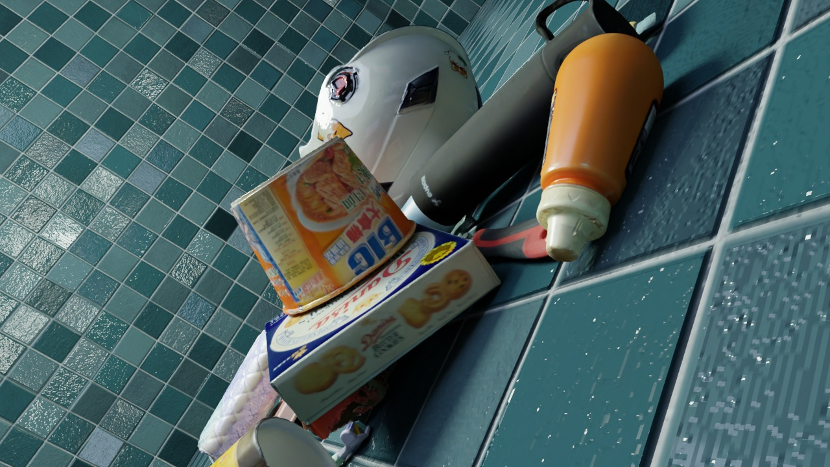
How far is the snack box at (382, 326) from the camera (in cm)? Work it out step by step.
Endpoints: (272, 386), (472, 241)
True size ≈ 21.2 cm
Apparent size = √((472 − 272)² + (386 − 241)²) = 247 px
Focal length ≈ 600 px
Distance from the camera = focal length × true size / apparent size = 600 × 21.2 / 247 = 51.5 cm
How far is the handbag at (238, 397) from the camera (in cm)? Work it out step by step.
Endpoints: (265, 331), (198, 448)
True size ≈ 20.2 cm
Apparent size = √((265 − 198)² + (448 − 331)²) = 135 px
Distance from the camera = focal length × true size / apparent size = 600 × 20.2 / 135 = 89.8 cm
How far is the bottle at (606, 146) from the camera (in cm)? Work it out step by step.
Endpoints: (631, 35), (549, 256)
True size ≈ 14.4 cm
Apparent size = √((631 − 549)² + (256 − 35)²) = 236 px
Distance from the camera = focal length × true size / apparent size = 600 × 14.4 / 236 = 36.6 cm
